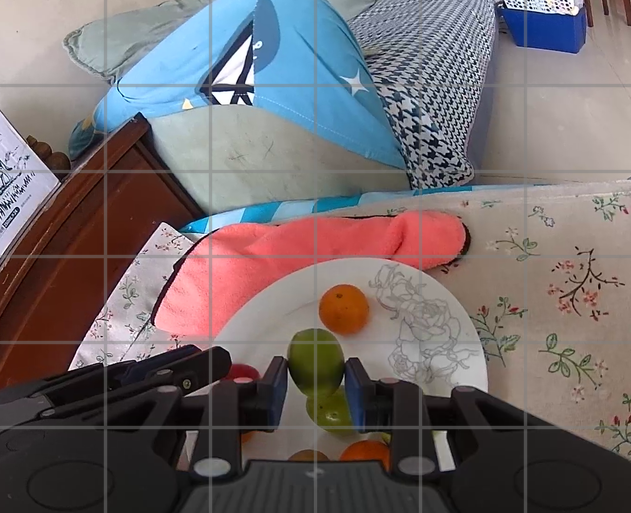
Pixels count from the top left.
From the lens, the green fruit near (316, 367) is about 5 inches away.
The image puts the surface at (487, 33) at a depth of 34 inches.
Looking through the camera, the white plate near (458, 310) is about 8 inches away.
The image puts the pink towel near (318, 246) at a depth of 11 inches.
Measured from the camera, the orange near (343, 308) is 9 inches away.
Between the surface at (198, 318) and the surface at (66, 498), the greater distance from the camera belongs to the surface at (198, 318).
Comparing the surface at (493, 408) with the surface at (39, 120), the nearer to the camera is the surface at (493, 408).
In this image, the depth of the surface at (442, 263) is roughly 9 inches.
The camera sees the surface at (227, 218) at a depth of 18 inches.
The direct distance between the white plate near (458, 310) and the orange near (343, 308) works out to 3 inches.
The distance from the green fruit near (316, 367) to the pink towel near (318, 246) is 6 inches.
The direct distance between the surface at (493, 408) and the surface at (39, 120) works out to 34 inches.
